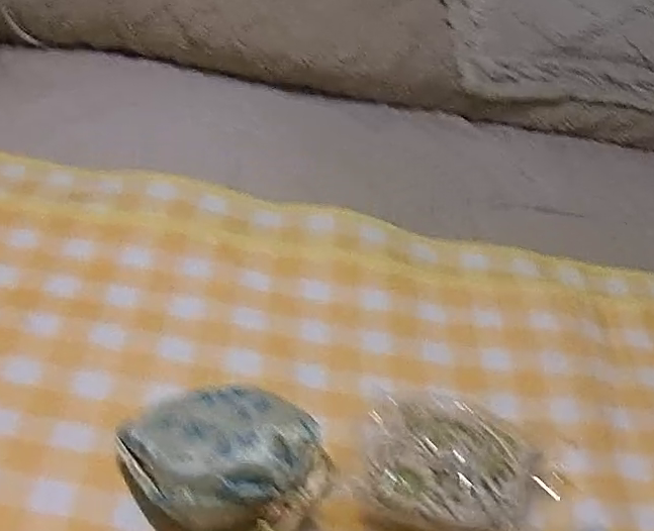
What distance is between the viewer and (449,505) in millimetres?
331

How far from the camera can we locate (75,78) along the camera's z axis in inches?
27.74

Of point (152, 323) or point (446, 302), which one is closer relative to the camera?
point (152, 323)

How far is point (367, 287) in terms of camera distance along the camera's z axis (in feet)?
1.635

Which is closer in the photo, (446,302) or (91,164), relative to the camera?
(446,302)

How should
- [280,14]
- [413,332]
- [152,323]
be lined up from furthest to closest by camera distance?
[280,14] → [413,332] → [152,323]

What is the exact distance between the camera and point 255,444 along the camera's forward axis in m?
0.306

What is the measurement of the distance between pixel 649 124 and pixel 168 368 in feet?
2.136

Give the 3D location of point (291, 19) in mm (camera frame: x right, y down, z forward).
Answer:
(-34, -258, 760)

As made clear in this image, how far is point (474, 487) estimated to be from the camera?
0.339 meters

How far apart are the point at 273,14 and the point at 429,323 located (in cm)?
42.5

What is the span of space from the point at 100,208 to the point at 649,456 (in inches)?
15.47

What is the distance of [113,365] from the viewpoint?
391mm

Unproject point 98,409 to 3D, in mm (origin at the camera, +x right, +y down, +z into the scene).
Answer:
(-115, 71, 364)

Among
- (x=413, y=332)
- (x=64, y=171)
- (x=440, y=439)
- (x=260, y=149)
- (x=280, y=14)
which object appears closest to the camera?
(x=440, y=439)

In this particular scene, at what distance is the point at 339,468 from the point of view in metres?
0.369

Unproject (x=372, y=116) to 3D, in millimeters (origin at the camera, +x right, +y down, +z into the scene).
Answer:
(47, -152, 760)

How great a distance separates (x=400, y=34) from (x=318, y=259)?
14.61 inches

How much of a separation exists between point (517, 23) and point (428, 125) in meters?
0.161

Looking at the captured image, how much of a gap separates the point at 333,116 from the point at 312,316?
1.057 feet

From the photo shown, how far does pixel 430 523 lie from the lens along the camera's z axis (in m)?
0.329

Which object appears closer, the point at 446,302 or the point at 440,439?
the point at 440,439

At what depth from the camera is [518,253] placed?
568 mm
